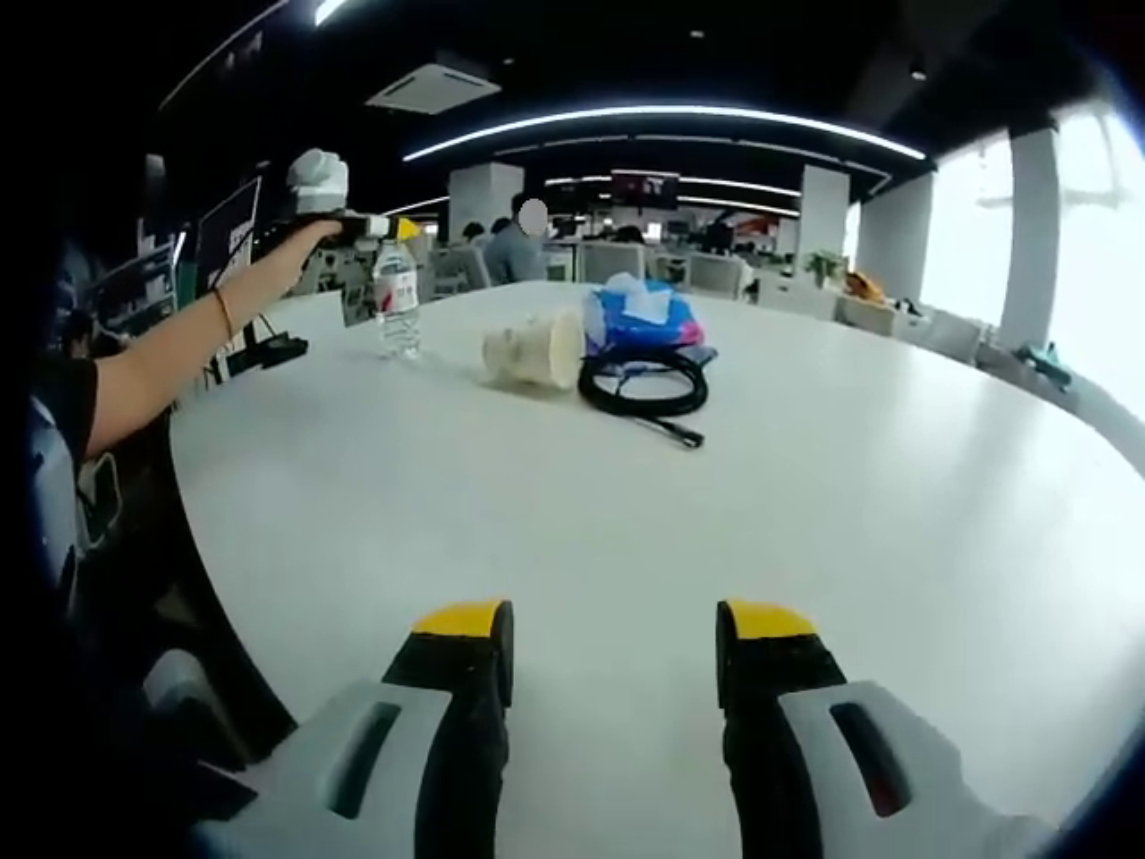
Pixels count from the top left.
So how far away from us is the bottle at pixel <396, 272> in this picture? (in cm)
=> 39.3 centimeters
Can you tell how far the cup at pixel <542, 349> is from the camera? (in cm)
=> 32.7 centimeters
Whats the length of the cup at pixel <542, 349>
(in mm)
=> 98 millimeters
